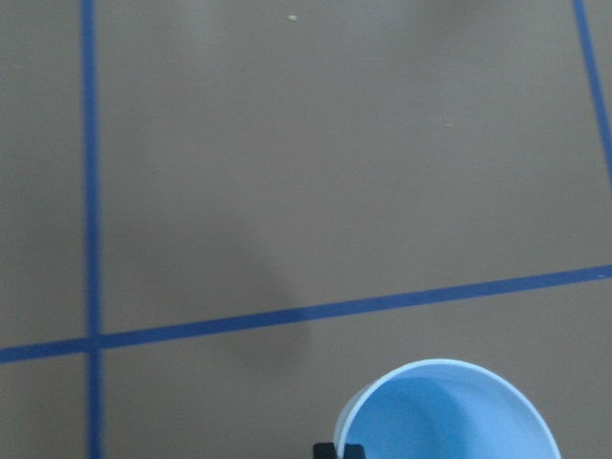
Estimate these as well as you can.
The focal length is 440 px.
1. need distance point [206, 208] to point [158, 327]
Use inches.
3.5 in
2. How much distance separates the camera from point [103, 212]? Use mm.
314 mm
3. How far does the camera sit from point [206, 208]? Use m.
0.321 m
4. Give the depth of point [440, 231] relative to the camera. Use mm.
335 mm
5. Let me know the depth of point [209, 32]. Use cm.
33.8 cm
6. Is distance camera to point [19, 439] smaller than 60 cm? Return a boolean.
True
